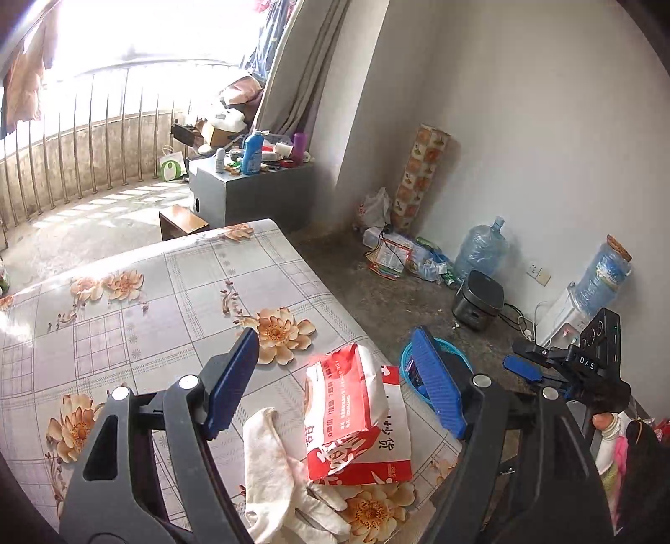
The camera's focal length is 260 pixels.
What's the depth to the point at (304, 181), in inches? The camera is 53.8 in from the point at (304, 181).
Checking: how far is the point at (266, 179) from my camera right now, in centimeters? Somewhere near 111.5 cm.
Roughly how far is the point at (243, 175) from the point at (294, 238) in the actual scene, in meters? Straight line: 0.549 m.
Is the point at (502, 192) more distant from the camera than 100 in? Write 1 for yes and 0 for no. 0
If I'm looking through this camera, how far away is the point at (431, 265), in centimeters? 145.5 cm.
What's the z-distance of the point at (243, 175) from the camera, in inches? Depth: 39.8 in.
